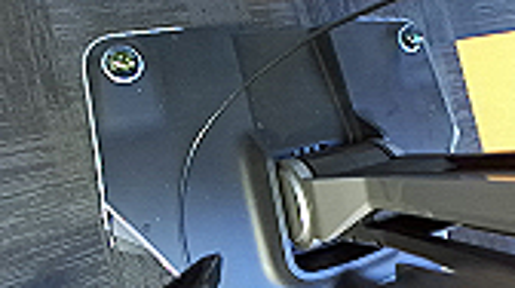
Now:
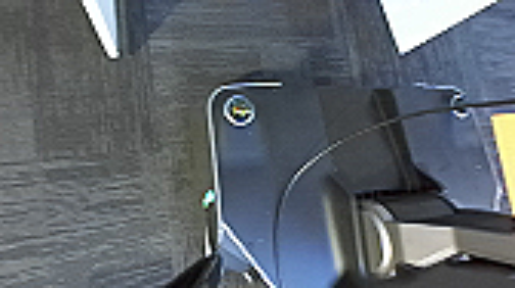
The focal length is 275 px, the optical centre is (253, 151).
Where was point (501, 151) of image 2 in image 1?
[470, 94]
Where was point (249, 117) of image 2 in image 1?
[137, 72]
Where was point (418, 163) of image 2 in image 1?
[360, 111]
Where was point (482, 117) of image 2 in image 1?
[449, 59]
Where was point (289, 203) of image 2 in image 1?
[193, 173]
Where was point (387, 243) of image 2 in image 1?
[304, 205]
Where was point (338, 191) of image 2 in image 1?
[256, 151]
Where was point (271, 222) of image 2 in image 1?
[172, 196]
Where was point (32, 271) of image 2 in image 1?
out of view
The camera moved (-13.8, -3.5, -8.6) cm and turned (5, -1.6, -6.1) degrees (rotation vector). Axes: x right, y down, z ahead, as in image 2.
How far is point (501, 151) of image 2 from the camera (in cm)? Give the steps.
Match in image 1: (470, 94)
Lens distortion: small
Without the rotation = (470, 94) rotated by (-5, 1.6, 6.1) degrees = (484, 142)
Shift in x = 484 - 501 = -17 px
Pixels from centre = 484 - 253 = 231 px
Depth = (focal length · move right - pixels from centre · move ahead) / shift = (275 · (-13.8) - 231 · (-8.6)) / (-17) = (-3795 - (-1986.6)) / (-17) = -1808.4 / (-17) = 106.4 cm
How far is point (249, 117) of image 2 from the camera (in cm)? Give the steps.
Match in image 1: (137, 72)
Lens distortion: small
Without the rotation = (137, 72) rotated by (-5, 1.6, 6.1) degrees = (156, 87)
Shift in x = 156 - 249 = -93 px
Pixels from centre = 156 - 253 = -97 px
Depth = (focal length · move right - pixels from centre · move ahead) / shift = (275 · (-13.8) - (-97) · (-8.6)) / (-93) = (-3795 - 834.2) / (-93) = -4629.2 / (-93) = 49.8 cm
